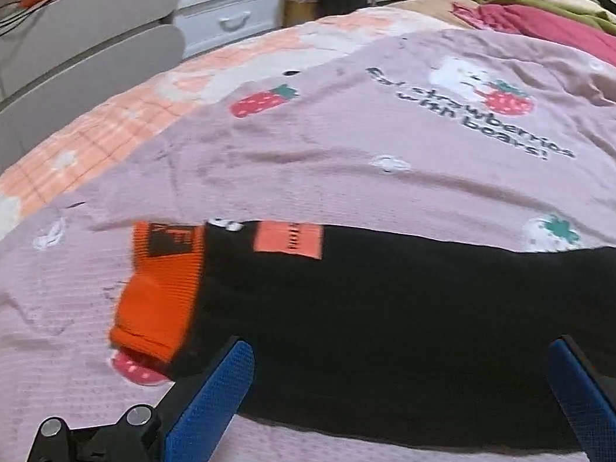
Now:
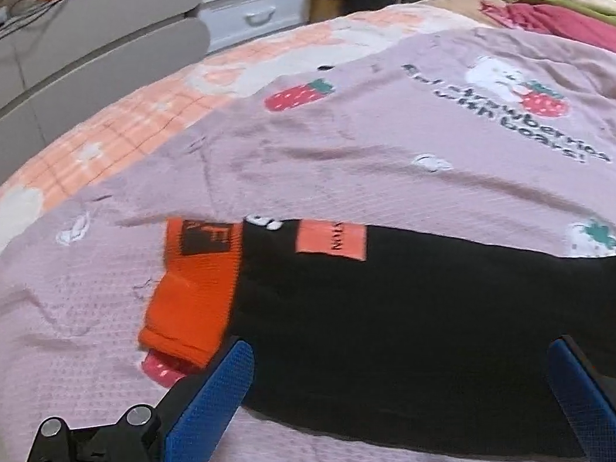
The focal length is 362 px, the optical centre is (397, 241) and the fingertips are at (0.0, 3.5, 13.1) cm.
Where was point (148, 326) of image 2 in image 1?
[118, 325]
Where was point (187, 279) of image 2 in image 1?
[154, 280]
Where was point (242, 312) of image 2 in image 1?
[206, 311]
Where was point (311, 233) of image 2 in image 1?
[269, 234]
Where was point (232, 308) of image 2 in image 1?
[196, 306]
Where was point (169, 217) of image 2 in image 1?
[137, 221]
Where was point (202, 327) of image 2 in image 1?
[168, 325]
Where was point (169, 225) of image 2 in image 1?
[136, 229]
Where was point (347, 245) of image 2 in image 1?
[304, 245]
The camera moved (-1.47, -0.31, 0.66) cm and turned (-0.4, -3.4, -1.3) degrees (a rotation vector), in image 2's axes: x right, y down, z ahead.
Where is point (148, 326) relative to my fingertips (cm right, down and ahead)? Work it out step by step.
Match in image 1: (118, 325)
Lens distortion: too large to triangulate
Depth by eye: about 15.5 cm
Right of the camera: about -13.2 cm
Down from the camera: about 4.5 cm
Offset = (right, down, depth) - fingertips = (-13.2, 4.5, 15.5) - (0.0, 3.5, 13.1) = (-13.2, 1.0, 2.4) cm
If I closed now, would that point be between the fingertips? no
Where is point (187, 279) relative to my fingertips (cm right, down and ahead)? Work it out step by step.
Match in image 1: (154, 280)
Lens distortion: too large to triangulate
Depth by eye: about 17.7 cm
Right of the camera: about -11.7 cm
Down from the camera: about 2.1 cm
Offset = (right, down, depth) - fingertips = (-11.7, 2.1, 17.7) - (0.0, 3.5, 13.1) = (-11.7, -1.4, 4.6) cm
If I closed now, would that point be between the fingertips? no
